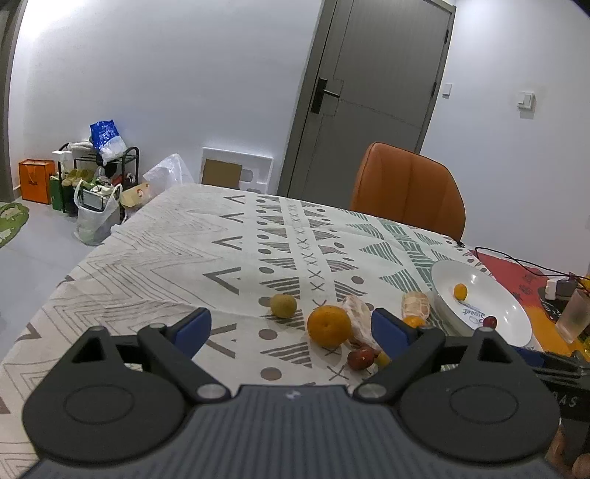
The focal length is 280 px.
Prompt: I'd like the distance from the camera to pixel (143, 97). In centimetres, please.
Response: About 140.3 centimetres.

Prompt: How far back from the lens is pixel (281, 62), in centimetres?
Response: The depth is 138.5 centimetres.

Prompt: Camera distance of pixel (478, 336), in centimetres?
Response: Roughly 7.9 centimetres from the viewpoint.

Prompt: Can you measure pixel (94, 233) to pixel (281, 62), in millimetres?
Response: They're about 1530 millimetres apart.

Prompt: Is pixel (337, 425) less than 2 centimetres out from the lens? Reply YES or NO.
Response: NO

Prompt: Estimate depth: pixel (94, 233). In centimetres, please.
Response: Pixel (94, 233) sits about 135.2 centimetres away.

